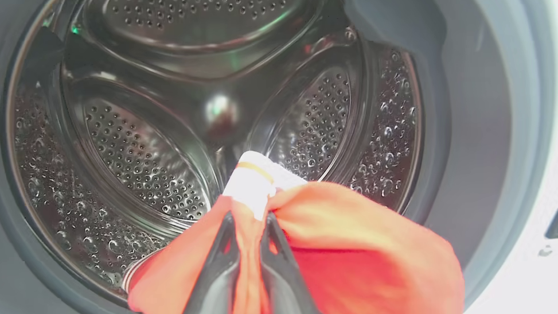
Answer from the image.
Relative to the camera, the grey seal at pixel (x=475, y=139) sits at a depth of 16.1 centimetres.
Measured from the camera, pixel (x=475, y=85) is 15.0 centimetres away.
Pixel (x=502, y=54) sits 13.6 centimetres from the camera.
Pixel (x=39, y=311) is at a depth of 14.7 centimetres.
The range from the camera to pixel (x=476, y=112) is 15.6 centimetres.
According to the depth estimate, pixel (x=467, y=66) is 14.9 centimetres from the camera.
